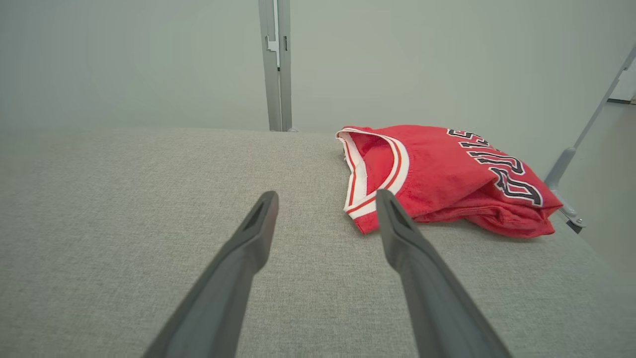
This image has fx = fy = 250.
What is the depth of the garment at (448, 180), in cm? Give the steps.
True span ≈ 20.3 cm
Edges: (349, 178), (544, 183)
Apparent span = √((544 - 349)² + (183 - 178)²) = 195 px
Distance = focal length × true span / apparent span = 250 × 20.3 / 195 = 26.0 cm
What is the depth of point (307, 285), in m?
0.205
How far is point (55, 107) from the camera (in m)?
0.751
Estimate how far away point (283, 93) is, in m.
0.738
